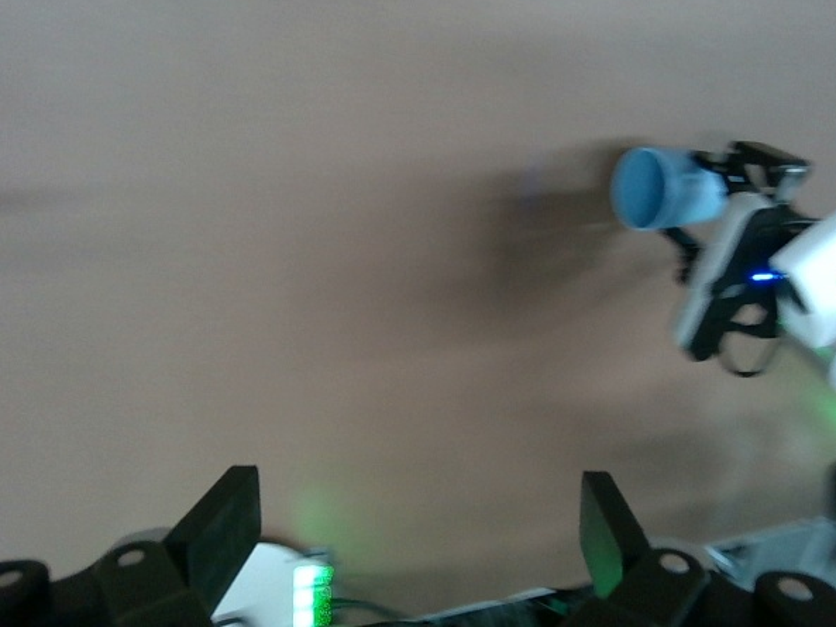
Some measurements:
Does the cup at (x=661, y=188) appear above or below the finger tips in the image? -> above
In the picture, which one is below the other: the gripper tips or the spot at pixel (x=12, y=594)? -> the spot at pixel (x=12, y=594)
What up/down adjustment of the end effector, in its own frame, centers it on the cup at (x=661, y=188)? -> up 0.130 m
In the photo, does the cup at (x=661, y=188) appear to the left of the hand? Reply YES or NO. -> NO
